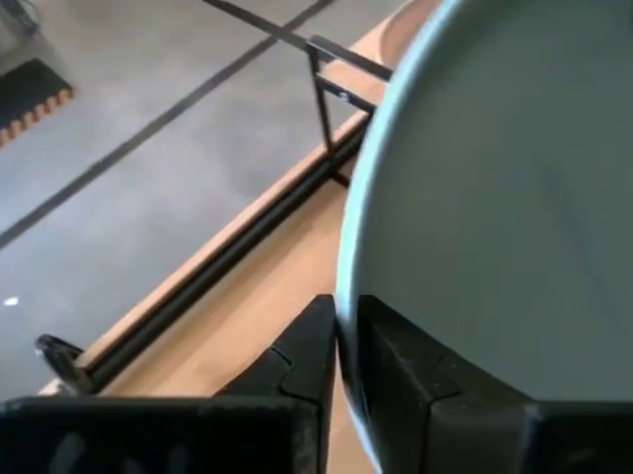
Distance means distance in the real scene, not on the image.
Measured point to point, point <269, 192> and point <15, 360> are 137 cm apart.
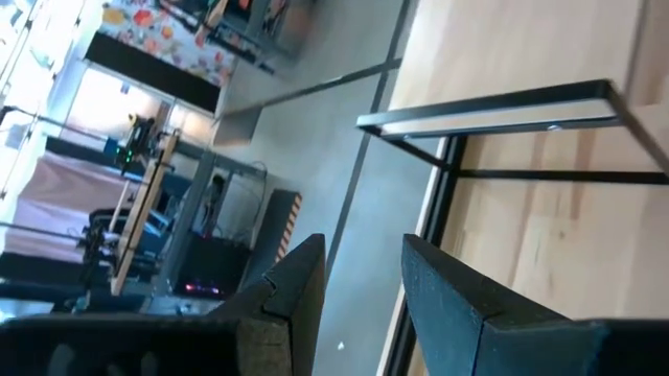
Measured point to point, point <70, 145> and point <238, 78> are 236 cm apart.
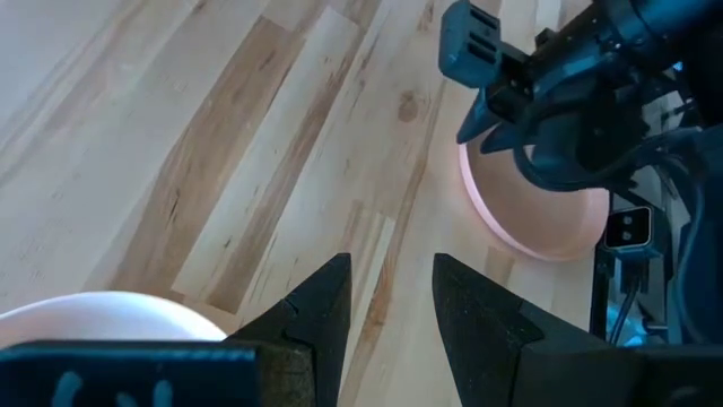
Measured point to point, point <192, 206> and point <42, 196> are 8 cm apart.
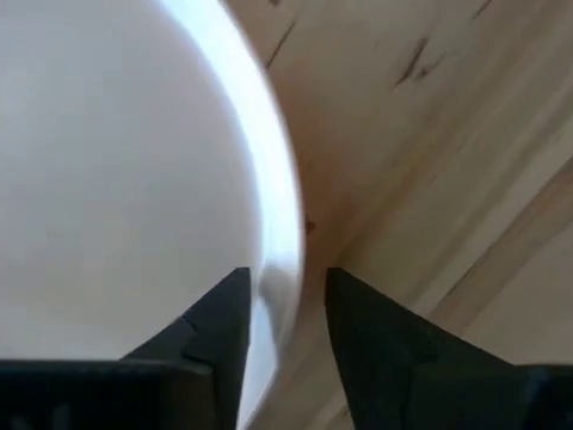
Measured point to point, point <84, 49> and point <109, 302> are 7 cm apart.
